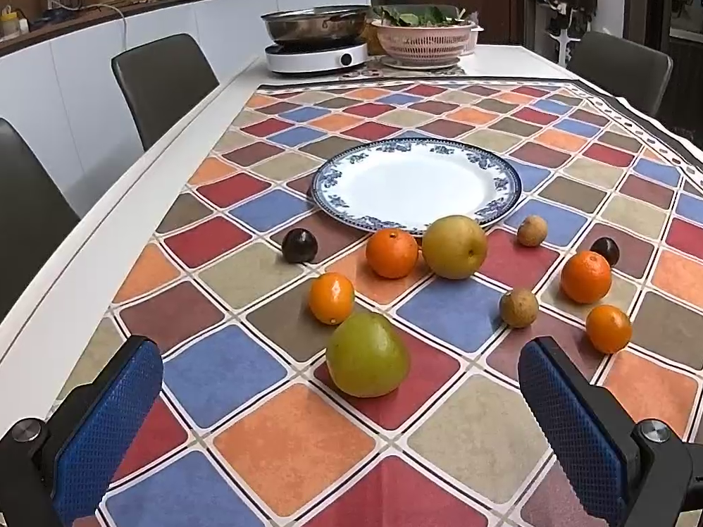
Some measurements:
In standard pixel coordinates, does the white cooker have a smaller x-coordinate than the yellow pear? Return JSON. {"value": "yes"}
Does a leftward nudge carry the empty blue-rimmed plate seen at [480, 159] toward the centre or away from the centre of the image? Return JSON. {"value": "toward the centre"}
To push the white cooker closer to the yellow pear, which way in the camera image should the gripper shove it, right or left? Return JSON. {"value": "right"}
